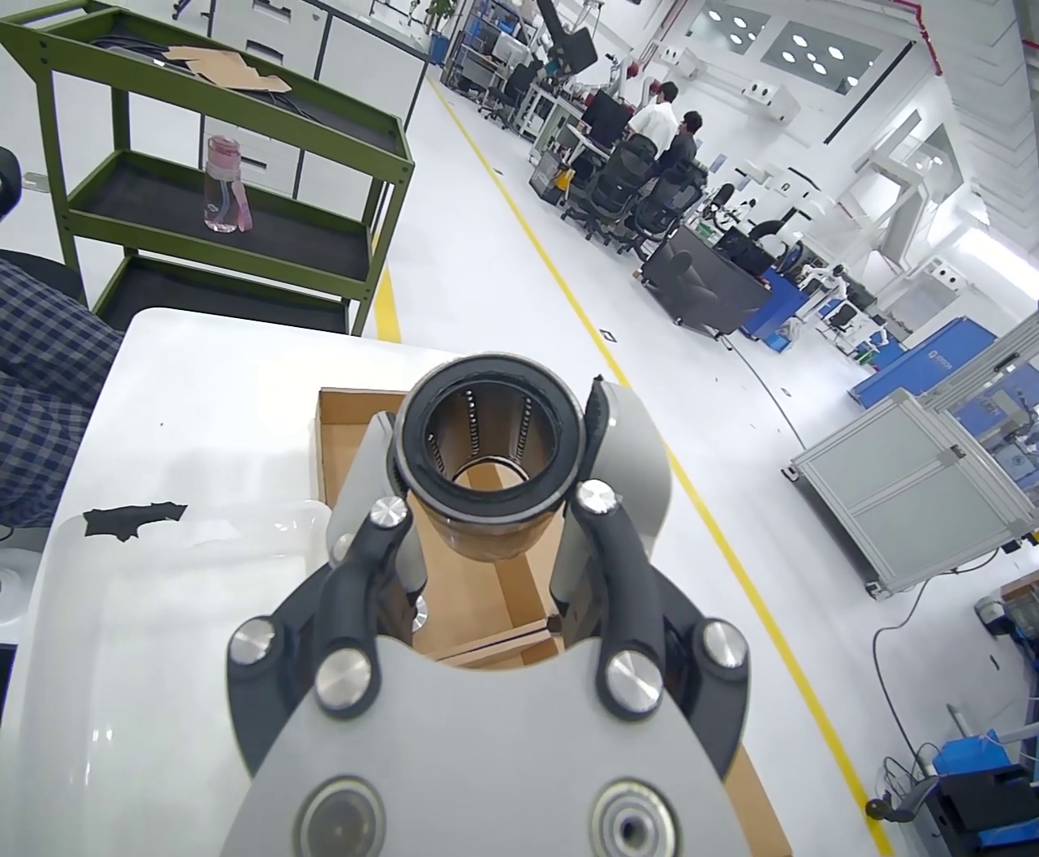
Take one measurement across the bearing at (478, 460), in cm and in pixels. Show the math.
Physical span ≈ 5.1 cm
Opposite edges: (420, 503), (571, 392)
Span in the image = √((571 - 420)² + (503 - 392)²) = 187 px
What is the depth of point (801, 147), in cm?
445.6
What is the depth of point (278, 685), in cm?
6.1
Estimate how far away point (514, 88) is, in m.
4.734
